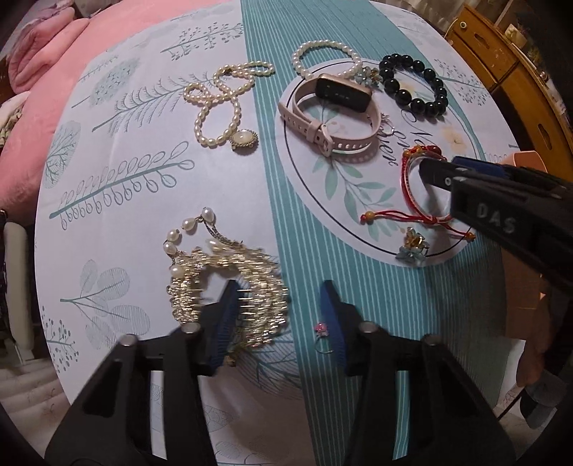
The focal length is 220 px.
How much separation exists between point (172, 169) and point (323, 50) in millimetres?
190

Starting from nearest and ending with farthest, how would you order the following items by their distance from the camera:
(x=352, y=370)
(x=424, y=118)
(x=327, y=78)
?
(x=352, y=370) → (x=327, y=78) → (x=424, y=118)

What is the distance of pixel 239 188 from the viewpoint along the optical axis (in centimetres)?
14.2

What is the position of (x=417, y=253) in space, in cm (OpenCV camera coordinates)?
(8.8, 1.8, 12.3)

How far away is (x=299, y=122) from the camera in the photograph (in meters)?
0.137

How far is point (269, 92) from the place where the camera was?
158mm

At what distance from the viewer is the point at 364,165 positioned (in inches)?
5.72

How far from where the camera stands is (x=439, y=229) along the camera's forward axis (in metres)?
0.136

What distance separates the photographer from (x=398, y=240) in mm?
135

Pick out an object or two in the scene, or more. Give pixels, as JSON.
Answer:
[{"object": "gold pearl-trimmed hair comb", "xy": [222, 283]}]

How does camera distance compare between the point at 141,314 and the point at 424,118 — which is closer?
the point at 141,314

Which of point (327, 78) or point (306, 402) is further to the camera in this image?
point (327, 78)

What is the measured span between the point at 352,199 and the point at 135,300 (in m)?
0.167

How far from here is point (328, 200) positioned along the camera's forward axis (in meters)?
0.140

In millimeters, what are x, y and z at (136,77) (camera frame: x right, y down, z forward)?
(-169, -174, 171)

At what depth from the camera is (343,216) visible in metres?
0.138

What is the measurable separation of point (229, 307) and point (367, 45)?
29.1cm

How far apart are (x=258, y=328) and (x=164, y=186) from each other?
0.116 m
